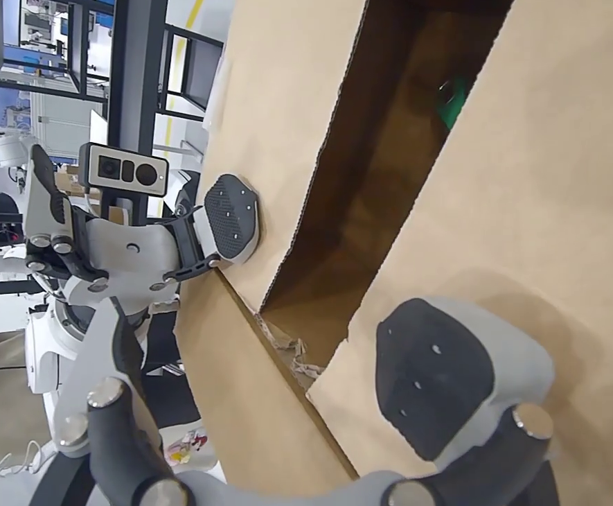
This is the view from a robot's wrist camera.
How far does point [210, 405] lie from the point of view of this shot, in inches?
8.9 in
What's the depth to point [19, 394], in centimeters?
66.1 cm
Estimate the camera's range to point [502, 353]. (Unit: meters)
0.074 m
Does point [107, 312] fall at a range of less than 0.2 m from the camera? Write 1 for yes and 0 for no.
1
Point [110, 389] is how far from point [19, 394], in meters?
0.852 m
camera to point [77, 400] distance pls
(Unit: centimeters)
8.0 cm
